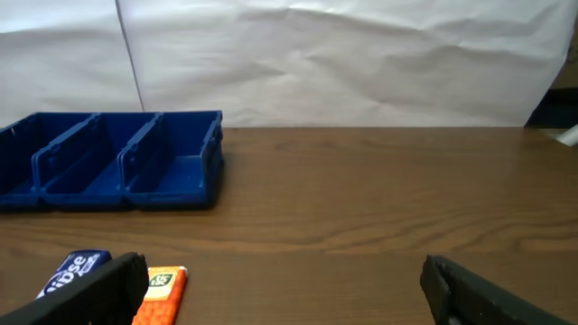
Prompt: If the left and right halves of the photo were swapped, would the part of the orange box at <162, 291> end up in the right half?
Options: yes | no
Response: yes

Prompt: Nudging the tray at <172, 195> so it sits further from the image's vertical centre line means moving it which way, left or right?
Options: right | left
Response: left

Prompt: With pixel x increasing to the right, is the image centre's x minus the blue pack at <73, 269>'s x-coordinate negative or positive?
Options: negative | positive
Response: positive

